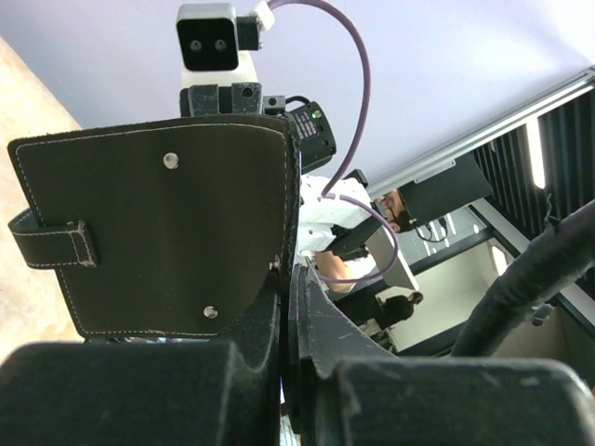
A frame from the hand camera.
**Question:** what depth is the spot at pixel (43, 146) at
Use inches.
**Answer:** 6.7 inches

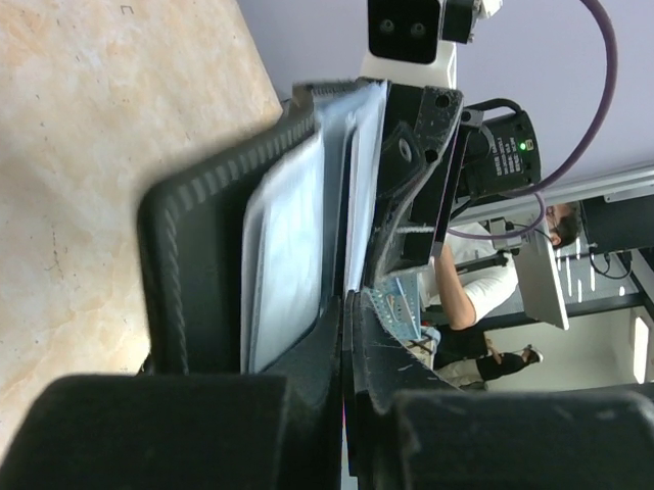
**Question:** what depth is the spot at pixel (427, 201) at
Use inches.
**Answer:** 9.8 inches

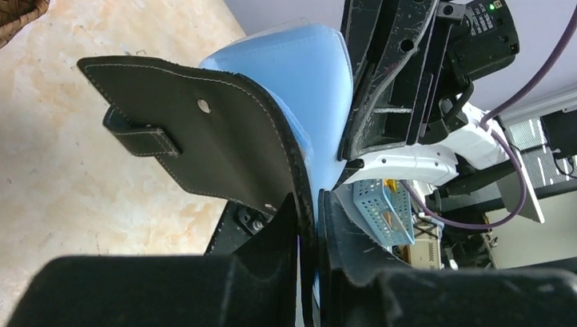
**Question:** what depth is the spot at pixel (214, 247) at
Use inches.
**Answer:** 16.2 inches

